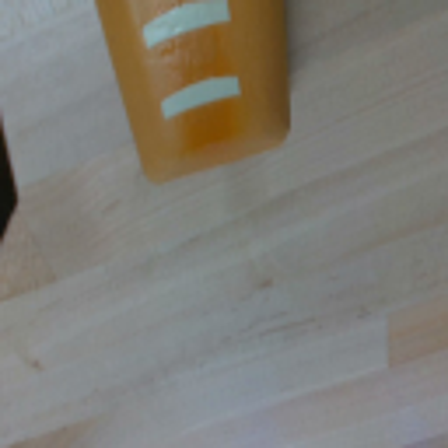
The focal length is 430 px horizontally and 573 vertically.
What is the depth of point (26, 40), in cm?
12.6
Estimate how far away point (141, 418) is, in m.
0.23
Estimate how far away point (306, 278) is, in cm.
18.9
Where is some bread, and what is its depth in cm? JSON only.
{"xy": [197, 78], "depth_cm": 10.6}
